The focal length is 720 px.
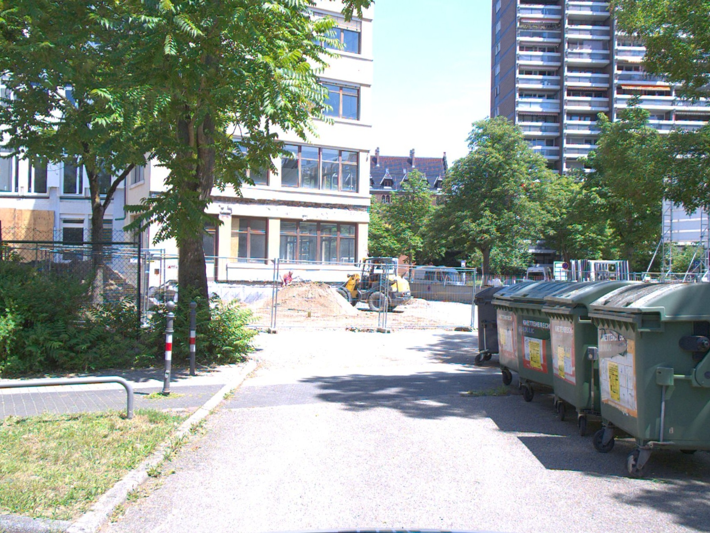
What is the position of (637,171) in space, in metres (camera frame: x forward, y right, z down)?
(15.81, 6.24, -2.00)

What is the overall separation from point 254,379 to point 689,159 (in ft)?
36.5

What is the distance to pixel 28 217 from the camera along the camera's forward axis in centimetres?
4266

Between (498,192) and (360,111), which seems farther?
(498,192)

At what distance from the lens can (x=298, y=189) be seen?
41.5 meters

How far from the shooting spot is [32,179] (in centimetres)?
4267

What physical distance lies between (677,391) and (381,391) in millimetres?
4680

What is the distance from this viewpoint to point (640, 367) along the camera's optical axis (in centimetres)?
555

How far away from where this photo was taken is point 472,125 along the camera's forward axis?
172 ft

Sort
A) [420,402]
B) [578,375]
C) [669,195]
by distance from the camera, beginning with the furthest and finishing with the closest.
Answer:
[669,195]
[420,402]
[578,375]

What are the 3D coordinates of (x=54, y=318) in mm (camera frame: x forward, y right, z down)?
(11029, -4622, 757)

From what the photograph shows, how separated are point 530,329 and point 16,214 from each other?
40.7m

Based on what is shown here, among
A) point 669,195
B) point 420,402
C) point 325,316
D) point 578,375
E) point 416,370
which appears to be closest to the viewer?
point 578,375

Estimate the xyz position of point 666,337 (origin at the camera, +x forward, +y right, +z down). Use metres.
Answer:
(5.43, 2.36, 0.51)

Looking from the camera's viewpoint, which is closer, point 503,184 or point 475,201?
point 503,184

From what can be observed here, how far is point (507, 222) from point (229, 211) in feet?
72.0

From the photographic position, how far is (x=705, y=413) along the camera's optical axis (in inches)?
213

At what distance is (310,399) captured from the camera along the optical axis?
29.6 feet

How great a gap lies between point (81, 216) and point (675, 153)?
36.0 metres

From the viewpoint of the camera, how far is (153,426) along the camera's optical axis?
6.78m

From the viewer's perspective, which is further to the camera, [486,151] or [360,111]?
[486,151]

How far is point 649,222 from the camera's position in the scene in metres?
40.6

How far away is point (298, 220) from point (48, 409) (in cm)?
3438
